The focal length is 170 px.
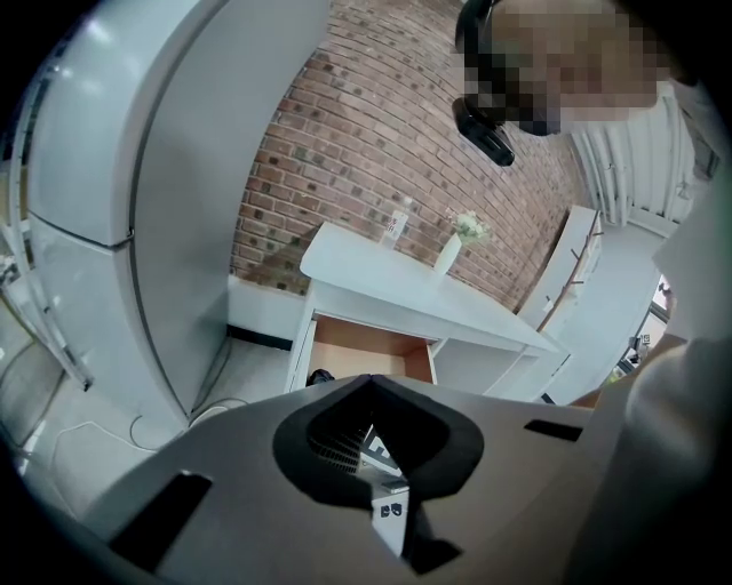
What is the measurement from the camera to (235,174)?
39.5 cm

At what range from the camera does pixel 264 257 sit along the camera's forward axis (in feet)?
2.316

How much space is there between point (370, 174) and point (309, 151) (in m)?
0.262

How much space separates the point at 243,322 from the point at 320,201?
0.712 metres

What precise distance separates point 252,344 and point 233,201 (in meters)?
0.721

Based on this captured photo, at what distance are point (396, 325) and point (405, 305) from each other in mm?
93

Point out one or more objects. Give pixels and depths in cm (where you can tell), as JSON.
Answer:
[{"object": "brick wall", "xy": [378, 126]}, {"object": "desk", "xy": [389, 274]}, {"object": "vase", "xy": [452, 254], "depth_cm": 73.4}]

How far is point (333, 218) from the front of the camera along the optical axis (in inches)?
27.57

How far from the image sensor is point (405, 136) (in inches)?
23.10

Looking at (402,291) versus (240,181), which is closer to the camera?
(402,291)

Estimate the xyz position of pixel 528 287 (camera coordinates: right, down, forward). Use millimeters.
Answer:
(1500, -34, 1266)

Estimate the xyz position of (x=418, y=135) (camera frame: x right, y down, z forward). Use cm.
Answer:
(22.0, -68.6, 59.1)

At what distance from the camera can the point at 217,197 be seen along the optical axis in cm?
35.8

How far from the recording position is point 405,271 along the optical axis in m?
0.448

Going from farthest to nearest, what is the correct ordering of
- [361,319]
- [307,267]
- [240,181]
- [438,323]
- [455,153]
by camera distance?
[455,153] > [240,181] > [438,323] > [361,319] > [307,267]

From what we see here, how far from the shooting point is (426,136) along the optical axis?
0.597 m

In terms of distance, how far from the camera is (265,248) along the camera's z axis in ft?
2.260

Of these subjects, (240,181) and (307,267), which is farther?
(240,181)
